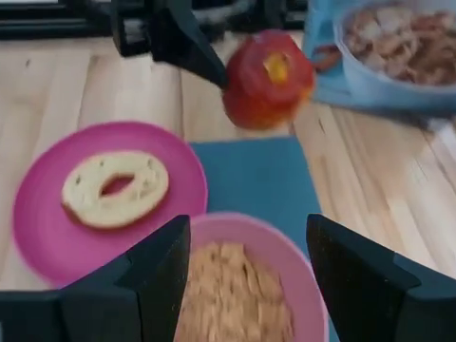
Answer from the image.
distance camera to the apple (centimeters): 22.5
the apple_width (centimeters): 7.3
